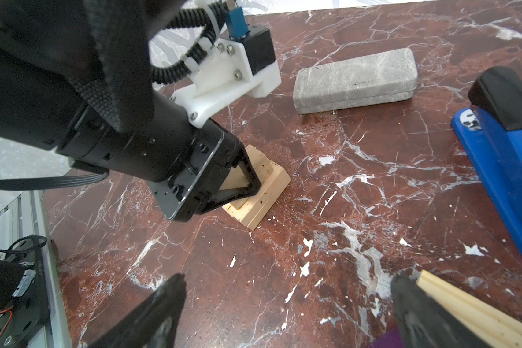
After turning the picture upside down, would the blue-and-black stapler end up nearer the bottom edge than the loose pale block at [470, 308]?
Answer: yes
To give the tower more sideways clearance from the loose pale block at [470, 308], which way should the tower be slid in the image, right or left?
Answer: left
Working up from the photo's lower edge, would the loose pale block at [470, 308] be met later than the tower?
Answer: no
A person stands opposite the camera, facing it. Is 'reach left from the loose pale block at [470, 308]' the right advice for getting the tower?
Answer: no
During a right-to-left gripper sweep in the camera's view, is the blue-and-black stapler reached after or before the gripper's present spot?
Answer: before
